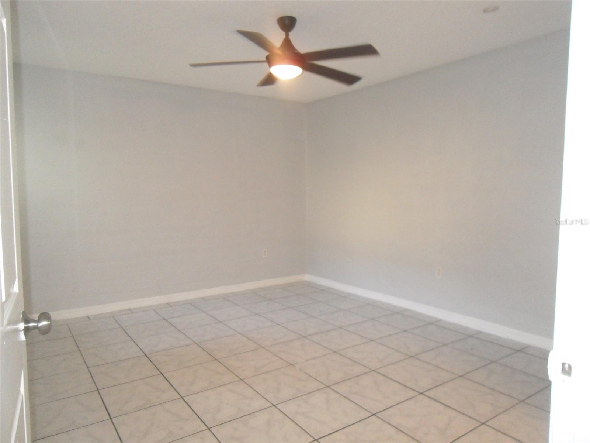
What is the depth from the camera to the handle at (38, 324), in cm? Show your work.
Edge pixels: (21, 321), (52, 321)
True span parallel to the image plane ~ 7.4 cm
Span in the image = 52 - 21 = 31 px
Focal length ~ 410 px
Distance = focal length * true span / span in the image = 410 * 7.4 / 31 = 97.9 cm
